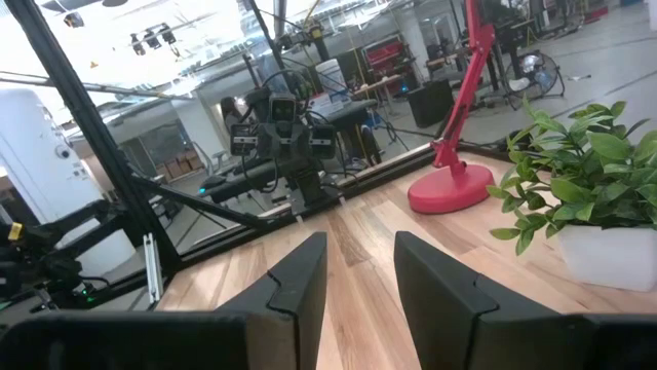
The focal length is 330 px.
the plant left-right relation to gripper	Right.
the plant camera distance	24 cm.
